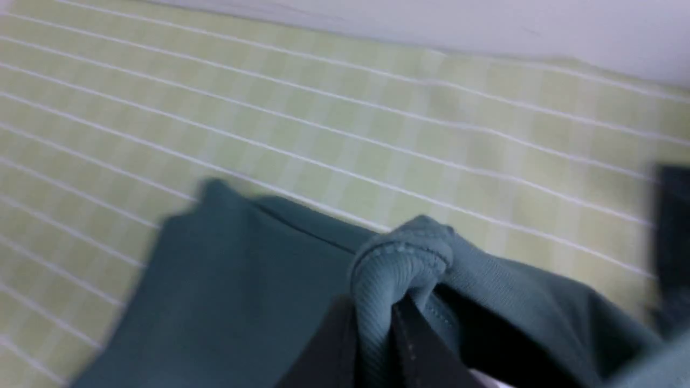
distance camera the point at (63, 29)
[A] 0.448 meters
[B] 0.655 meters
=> [B]
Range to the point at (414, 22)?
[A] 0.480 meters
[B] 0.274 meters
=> [A]
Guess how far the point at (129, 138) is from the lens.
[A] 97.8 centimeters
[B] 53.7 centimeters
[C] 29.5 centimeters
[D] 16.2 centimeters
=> [B]
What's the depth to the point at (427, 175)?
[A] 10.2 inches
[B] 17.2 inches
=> [B]
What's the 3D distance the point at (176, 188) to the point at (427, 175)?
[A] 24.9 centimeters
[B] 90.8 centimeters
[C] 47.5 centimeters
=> [A]
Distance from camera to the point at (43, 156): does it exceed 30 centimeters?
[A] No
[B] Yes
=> [B]
